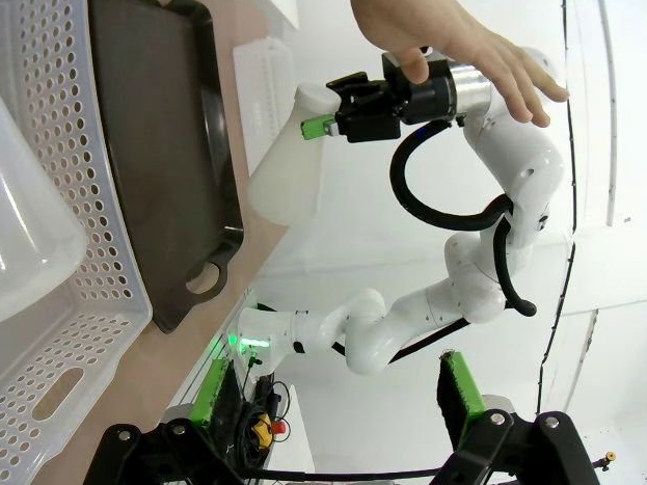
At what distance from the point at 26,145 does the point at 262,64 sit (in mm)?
567

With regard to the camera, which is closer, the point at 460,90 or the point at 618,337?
the point at 460,90

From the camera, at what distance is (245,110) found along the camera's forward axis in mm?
688

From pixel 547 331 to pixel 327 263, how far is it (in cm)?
121.3

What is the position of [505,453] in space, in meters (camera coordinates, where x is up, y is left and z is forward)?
(-0.059, -0.051, 0.086)

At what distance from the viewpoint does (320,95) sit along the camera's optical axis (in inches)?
15.34

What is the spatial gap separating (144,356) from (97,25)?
344 millimetres

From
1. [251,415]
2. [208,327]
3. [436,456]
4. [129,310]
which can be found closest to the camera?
[129,310]

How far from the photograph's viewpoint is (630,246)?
1.46 m

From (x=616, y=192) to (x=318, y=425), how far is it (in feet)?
6.84

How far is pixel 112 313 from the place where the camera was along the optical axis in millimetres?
266

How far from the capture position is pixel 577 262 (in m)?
1.55

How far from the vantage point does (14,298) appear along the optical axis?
0.14 m

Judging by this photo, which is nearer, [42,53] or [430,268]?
[42,53]

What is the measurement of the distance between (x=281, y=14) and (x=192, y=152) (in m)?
0.87

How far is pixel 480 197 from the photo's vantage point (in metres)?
1.61

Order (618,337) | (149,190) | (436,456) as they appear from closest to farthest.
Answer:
(149,190) → (618,337) → (436,456)

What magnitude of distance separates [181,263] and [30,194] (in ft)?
1.00

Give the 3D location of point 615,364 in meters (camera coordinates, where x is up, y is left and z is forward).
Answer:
(-0.731, -1.778, 1.713)

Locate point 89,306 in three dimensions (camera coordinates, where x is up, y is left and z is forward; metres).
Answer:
(-0.052, 0.193, 0.266)

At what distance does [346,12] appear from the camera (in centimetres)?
142.4

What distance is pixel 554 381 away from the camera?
180.0cm
